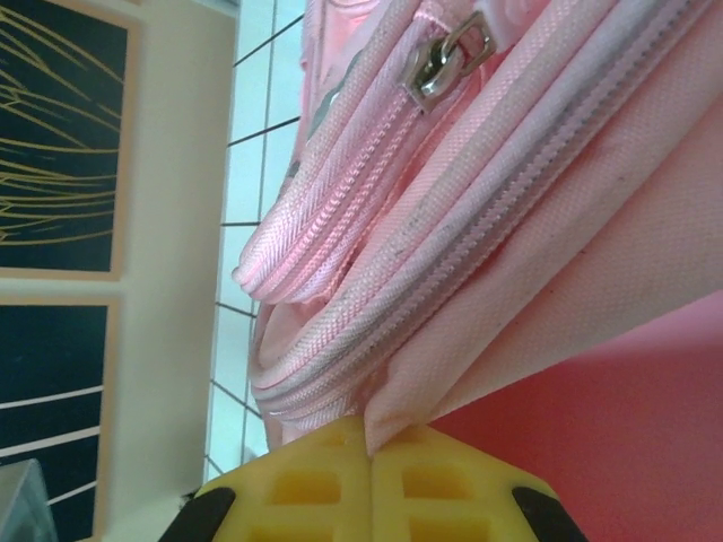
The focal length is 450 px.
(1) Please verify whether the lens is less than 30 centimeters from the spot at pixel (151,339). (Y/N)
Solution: N.
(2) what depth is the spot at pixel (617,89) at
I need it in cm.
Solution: Its depth is about 6.9 centimeters.
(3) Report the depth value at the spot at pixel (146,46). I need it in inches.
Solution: About 22.2 inches from the camera.
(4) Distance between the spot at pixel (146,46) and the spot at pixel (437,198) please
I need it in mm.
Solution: Looks like 632 millimeters.
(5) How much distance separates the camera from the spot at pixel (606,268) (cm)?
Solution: 8.3 centimeters from the camera.
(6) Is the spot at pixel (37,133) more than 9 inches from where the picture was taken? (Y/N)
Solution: Y.
